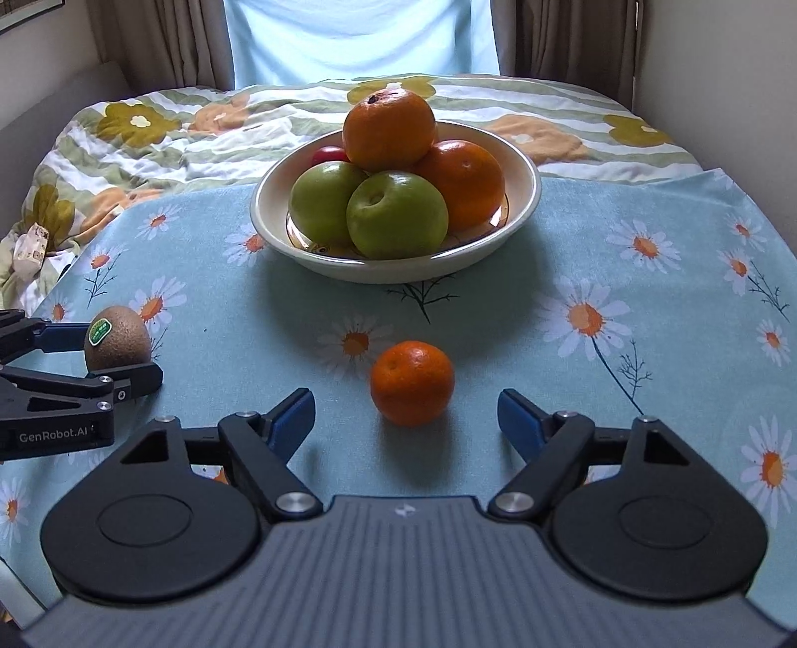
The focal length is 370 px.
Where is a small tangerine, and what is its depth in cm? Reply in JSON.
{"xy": [412, 382], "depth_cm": 14.0}
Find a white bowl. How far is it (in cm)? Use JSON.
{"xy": [398, 271], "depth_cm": 18.3}
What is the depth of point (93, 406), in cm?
11.1
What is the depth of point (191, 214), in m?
0.298
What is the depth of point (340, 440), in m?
0.158
